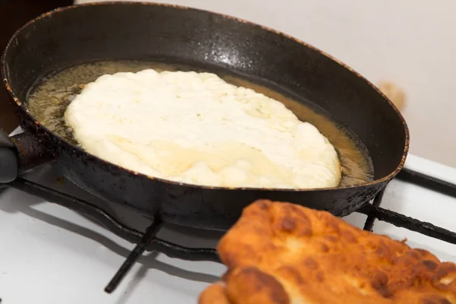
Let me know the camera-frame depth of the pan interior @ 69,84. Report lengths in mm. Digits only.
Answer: 547
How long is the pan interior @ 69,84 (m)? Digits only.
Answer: 0.24
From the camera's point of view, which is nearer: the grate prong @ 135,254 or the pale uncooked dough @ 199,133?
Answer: grate prong
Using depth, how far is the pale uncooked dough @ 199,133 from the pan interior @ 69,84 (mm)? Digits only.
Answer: 108
